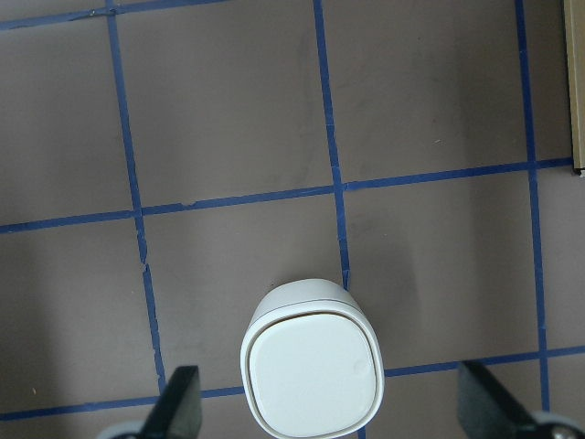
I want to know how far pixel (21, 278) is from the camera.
Approximately 511 millimetres
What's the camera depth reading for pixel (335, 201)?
Approximately 505 millimetres
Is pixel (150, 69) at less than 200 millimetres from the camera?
No
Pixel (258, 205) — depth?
Approximately 504 millimetres
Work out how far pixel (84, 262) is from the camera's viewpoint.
Approximately 509 millimetres
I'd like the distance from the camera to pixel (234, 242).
Approximately 509 millimetres
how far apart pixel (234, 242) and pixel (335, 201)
Approximately 131 millimetres
